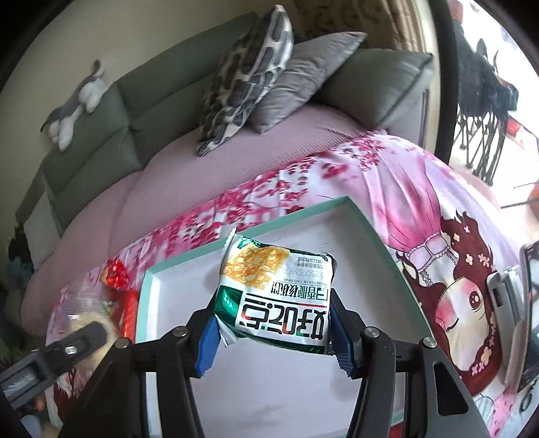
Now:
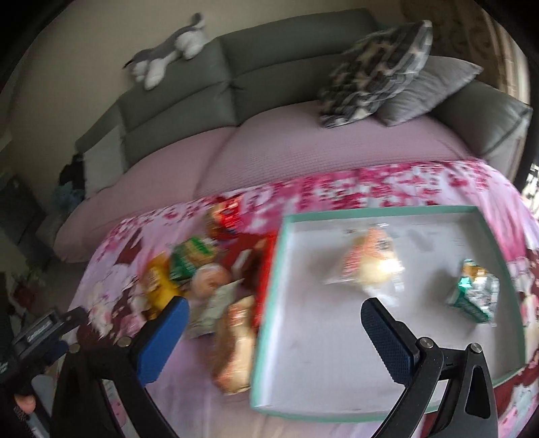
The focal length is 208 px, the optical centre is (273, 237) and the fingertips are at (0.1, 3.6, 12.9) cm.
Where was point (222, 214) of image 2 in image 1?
[109, 277]
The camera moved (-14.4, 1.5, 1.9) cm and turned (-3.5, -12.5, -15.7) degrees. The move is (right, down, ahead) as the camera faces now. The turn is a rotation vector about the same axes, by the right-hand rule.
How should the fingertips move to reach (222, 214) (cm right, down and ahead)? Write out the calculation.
In image 1: (109, 277)
Lens distortion: too large to triangulate
Depth ≈ 30.2 cm
Right of the camera ≈ -7.7 cm
Down from the camera ≈ -3.4 cm
Offset = (right, down, depth) − fingertips = (-7.7, -3.4, 30.2) − (0.1, 3.6, 12.9) = (-7.8, -7.0, 17.3) cm
Between the fingers? no
